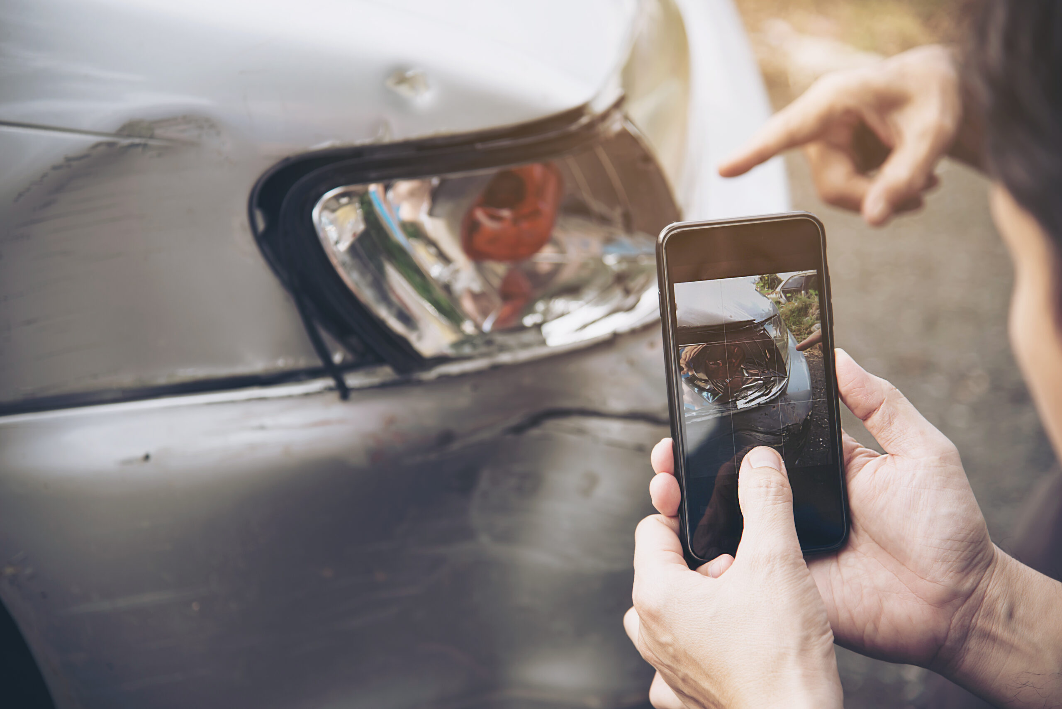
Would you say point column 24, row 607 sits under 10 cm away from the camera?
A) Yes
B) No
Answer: B
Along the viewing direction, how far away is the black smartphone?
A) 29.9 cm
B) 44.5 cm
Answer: A
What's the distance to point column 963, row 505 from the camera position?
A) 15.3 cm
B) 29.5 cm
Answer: B
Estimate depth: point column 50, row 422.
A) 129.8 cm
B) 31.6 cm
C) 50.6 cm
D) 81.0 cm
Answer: B
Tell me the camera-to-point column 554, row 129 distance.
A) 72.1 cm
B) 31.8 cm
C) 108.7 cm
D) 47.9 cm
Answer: B
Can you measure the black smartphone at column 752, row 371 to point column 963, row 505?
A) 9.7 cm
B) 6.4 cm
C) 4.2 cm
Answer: A
